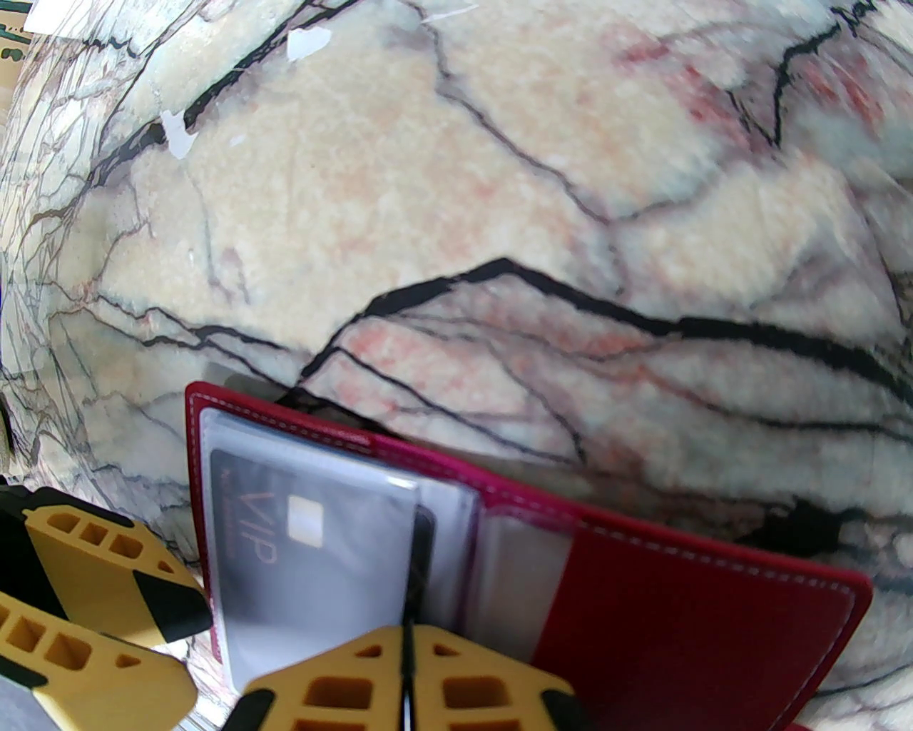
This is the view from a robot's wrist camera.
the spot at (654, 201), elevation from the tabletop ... 0.0 cm.
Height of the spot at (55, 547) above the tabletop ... 4.8 cm.
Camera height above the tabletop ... 7.7 cm.
